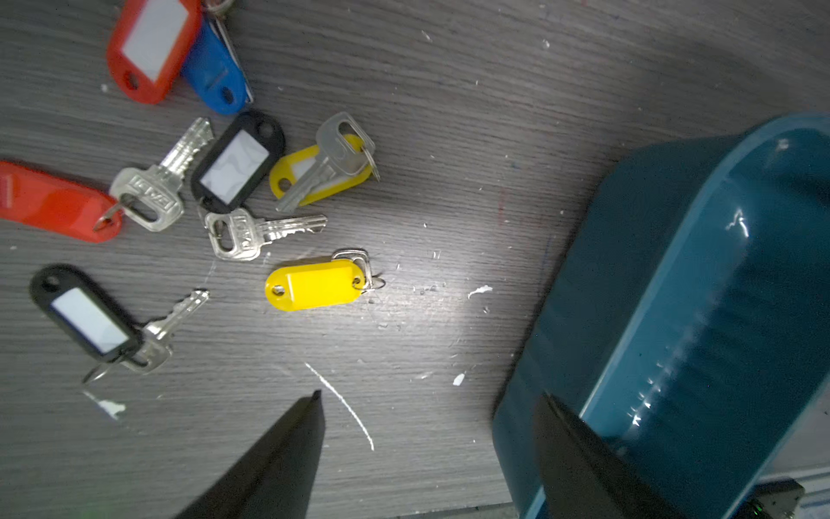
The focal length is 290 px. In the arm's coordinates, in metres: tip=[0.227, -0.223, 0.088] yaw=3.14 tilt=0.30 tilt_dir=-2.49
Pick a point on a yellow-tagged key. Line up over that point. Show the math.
Yellow-tagged key: pixel (292, 166)
Where the gripper would land: (388, 306)
Error right in the picture ≈ -0.042 m
Error up in the picture ≈ 0.073 m
Picture right, in the arm's axes = (cos(yaw), sin(yaw)) = (cos(3.14), sin(3.14)) = (-1.000, 0.002)
Picture up, in the arm's axes = (-sin(yaw), cos(yaw)) = (-0.002, -1.000)
Move = error right * picture right + error up * picture up = -0.042 * (-1.000, 0.002) + 0.073 * (-0.002, -1.000) = (0.042, -0.073) m
Goal = tip + move = (0.227, -0.223) + (0.042, -0.073) = (0.269, -0.296) m
Length of the move = sqrt(0.042^2 + (-0.073)^2) = 0.084 m
Already lined up (within 0.02 m)? 0.084 >= 0.02, so no
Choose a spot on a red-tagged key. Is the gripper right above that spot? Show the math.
Red-tagged key: pixel (157, 27)
Where the gripper would land: (388, 306)
Error right in the picture ≈ -0.081 m
Error up in the picture ≈ 0.119 m
Picture right, in the arm's axes = (cos(yaw), sin(yaw)) = (cos(3.14), sin(3.14)) = (-1.000, 0.002)
Picture up, in the arm's axes = (-sin(yaw), cos(yaw)) = (-0.002, -1.000)
Move = error right * picture right + error up * picture up = -0.081 * (-1.000, 0.002) + 0.119 * (-0.002, -1.000) = (0.081, -0.119) m
Goal = tip + move = (0.227, -0.223) + (0.081, -0.119) = (0.308, -0.342) m
Length of the move = sqrt(0.081^2 + (-0.119)^2) = 0.144 m
Lined up (within 0.02 m)? 0.144 >= 0.02, so no
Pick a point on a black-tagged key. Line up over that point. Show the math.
Black-tagged key: pixel (246, 152)
Where the gripper would land: (388, 306)
Error right in the picture ≈ -0.060 m
Error up in the picture ≈ 0.079 m
Picture right, in the arm's axes = (cos(yaw), sin(yaw)) = (cos(3.14), sin(3.14)) = (-1.000, 0.002)
Picture up, in the arm's axes = (-sin(yaw), cos(yaw)) = (-0.002, -1.000)
Move = error right * picture right + error up * picture up = -0.060 * (-1.000, 0.002) + 0.079 * (-0.002, -1.000) = (0.060, -0.079) m
Goal = tip + move = (0.227, -0.223) + (0.060, -0.079) = (0.287, -0.302) m
Length of the move = sqrt(0.060^2 + (-0.079)^2) = 0.099 m
Already lined up (within 0.02 m)? 0.099 >= 0.02, so no
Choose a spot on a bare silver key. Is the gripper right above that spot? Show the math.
Bare silver key: pixel (252, 231)
Where the gripper would land: (388, 306)
Error right in the picture ≈ -0.064 m
Error up in the picture ≈ 0.046 m
Picture right, in the arm's axes = (cos(yaw), sin(yaw)) = (cos(3.14), sin(3.14)) = (-1.000, 0.002)
Picture up, in the arm's axes = (-sin(yaw), cos(yaw)) = (-0.002, -1.000)
Move = error right * picture right + error up * picture up = -0.064 * (-1.000, 0.002) + 0.046 * (-0.002, -1.000) = (0.064, -0.046) m
Goal = tip + move = (0.227, -0.223) + (0.064, -0.046) = (0.291, -0.269) m
Length of the move = sqrt(0.064^2 + (-0.046)^2) = 0.079 m
Lined up (within 0.02 m)? 0.079 >= 0.02, so no
